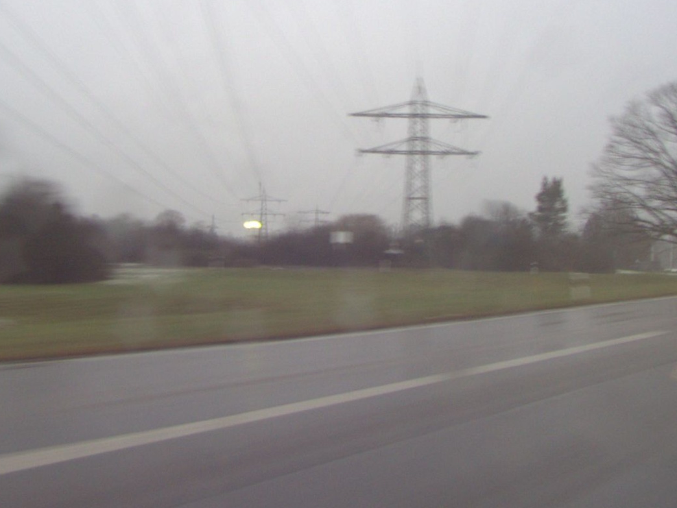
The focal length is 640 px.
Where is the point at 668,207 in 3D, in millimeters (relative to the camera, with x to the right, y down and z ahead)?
(27018, -3713, 56334)

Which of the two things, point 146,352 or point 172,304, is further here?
point 172,304

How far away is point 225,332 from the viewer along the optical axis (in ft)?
41.5

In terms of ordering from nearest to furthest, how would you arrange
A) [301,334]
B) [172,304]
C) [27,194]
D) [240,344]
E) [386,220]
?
[240,344], [301,334], [172,304], [27,194], [386,220]

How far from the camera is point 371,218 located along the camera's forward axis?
234ft

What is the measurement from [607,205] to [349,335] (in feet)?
154

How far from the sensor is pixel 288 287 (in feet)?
127

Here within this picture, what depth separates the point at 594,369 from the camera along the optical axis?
357 inches

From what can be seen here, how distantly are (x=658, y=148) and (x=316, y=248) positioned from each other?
32.1m

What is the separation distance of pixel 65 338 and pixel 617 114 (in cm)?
5325

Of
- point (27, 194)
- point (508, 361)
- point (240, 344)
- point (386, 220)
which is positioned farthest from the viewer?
point (386, 220)

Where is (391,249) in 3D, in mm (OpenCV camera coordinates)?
(5261, -459, 67206)

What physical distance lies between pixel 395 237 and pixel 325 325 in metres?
53.3

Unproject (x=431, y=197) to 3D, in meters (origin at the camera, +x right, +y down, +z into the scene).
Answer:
(10.05, -5.95, 72.41)

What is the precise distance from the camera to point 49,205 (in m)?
36.3

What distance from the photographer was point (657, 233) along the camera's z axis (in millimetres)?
58148

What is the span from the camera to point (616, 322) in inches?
628

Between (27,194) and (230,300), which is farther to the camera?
(27,194)

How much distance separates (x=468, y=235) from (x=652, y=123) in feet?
80.7

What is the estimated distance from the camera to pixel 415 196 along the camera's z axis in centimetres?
7427

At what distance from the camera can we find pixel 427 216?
74484 mm

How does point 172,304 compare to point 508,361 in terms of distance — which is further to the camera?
point 172,304

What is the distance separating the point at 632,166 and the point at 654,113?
3.98 m
